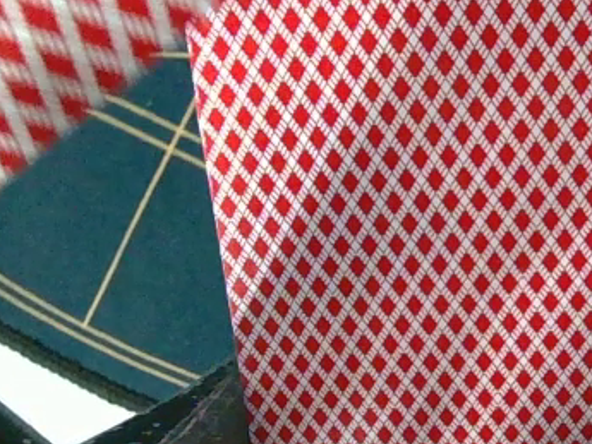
Question: I'd like to know which is nearer the camera: pixel [417, 180] or pixel [160, 144].
Answer: pixel [417, 180]

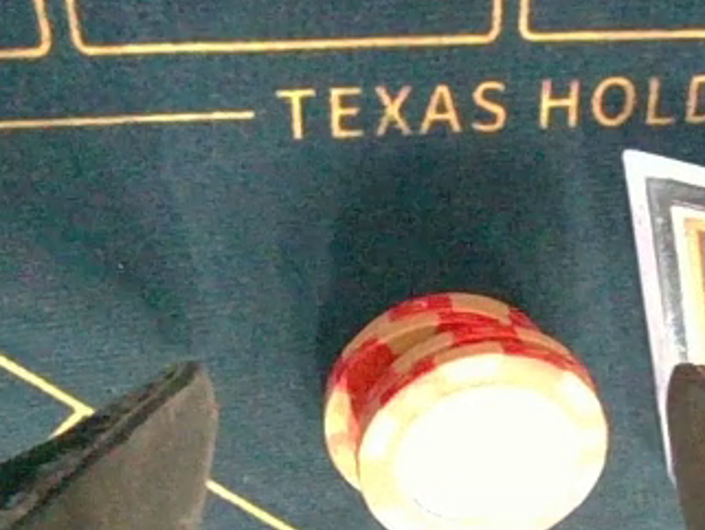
Question: I'd like to know which is nearer the camera: pixel [124, 504] or pixel [578, 319].
Answer: pixel [124, 504]

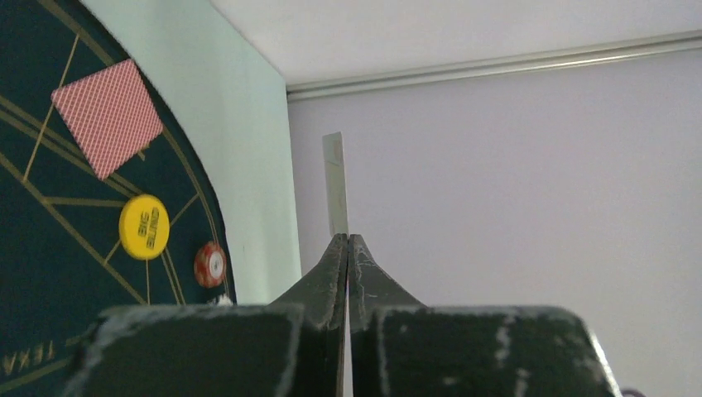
Question: I'd like to know which is nearer the camera: pixel [136, 194] or pixel [297, 212].
Answer: pixel [136, 194]

